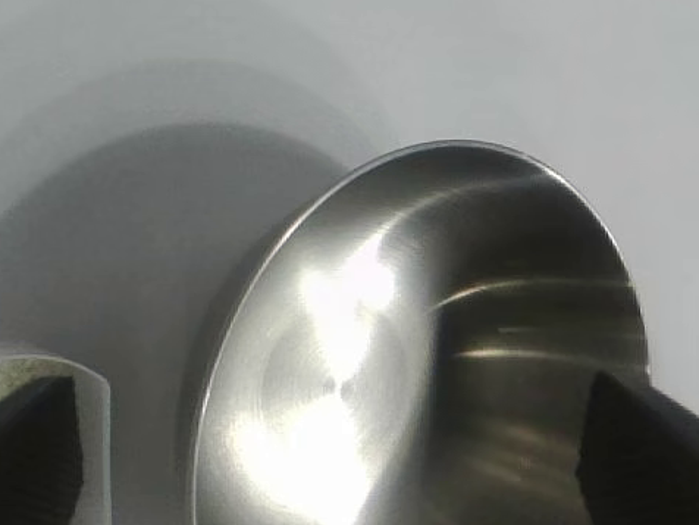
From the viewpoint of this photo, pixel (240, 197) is 34.1 centimeters away.
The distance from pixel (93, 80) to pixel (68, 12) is 2.7 centimeters.
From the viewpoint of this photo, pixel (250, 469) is 33.6 centimeters away.
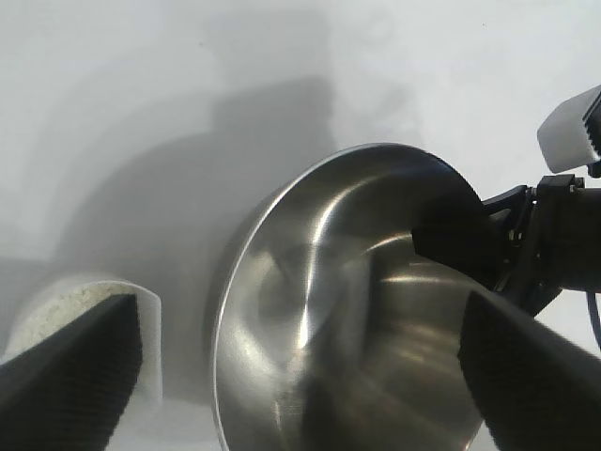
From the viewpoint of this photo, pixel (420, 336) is 32.8 centimeters away.
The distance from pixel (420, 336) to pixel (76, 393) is 27.4 centimeters.
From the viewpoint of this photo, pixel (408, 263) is 33.9 centimeters away.
